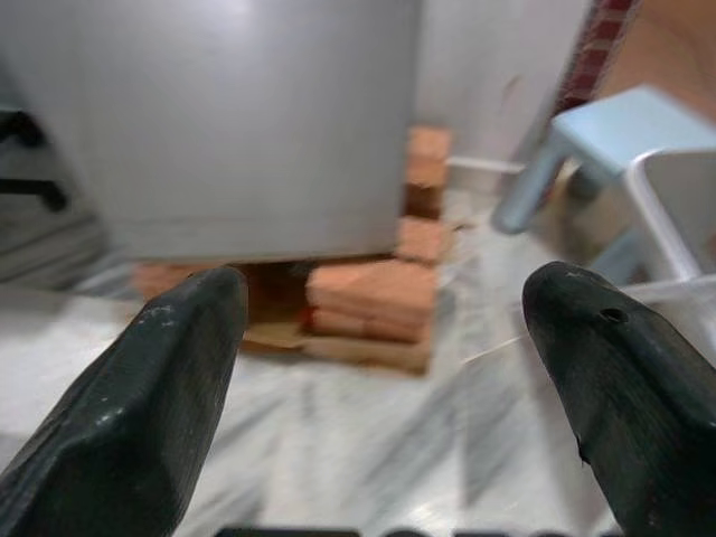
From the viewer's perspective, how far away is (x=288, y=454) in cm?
78.0

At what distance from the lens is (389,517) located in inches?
28.36

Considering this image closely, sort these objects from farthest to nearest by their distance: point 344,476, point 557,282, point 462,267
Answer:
point 462,267 > point 344,476 > point 557,282

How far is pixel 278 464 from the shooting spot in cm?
77.1

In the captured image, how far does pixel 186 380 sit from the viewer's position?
0.225 feet

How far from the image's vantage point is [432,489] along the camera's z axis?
2.444 feet

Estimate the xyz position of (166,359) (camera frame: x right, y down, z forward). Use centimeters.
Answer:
(-2.7, 1.3, 6.3)

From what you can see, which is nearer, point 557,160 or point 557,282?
point 557,282

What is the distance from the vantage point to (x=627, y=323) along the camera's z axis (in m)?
0.07

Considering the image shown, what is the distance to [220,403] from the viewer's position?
9.0 centimetres

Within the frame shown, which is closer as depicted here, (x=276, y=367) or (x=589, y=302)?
(x=589, y=302)

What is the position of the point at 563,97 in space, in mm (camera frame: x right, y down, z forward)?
(412, -346, 919)

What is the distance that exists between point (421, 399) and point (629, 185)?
492mm

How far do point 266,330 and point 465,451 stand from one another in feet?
1.41

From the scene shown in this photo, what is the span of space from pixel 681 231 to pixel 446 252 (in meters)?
0.53

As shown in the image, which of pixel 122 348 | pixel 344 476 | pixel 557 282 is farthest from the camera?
pixel 344 476

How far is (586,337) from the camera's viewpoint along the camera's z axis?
0.08 metres

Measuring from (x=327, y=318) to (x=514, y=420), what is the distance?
0.38m

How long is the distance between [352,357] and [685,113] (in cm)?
77.9

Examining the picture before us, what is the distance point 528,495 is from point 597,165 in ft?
1.89

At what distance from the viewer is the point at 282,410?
826mm

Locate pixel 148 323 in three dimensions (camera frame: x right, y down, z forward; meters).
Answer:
(-0.032, 0.009, 0.069)

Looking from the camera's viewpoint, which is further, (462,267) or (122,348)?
(462,267)
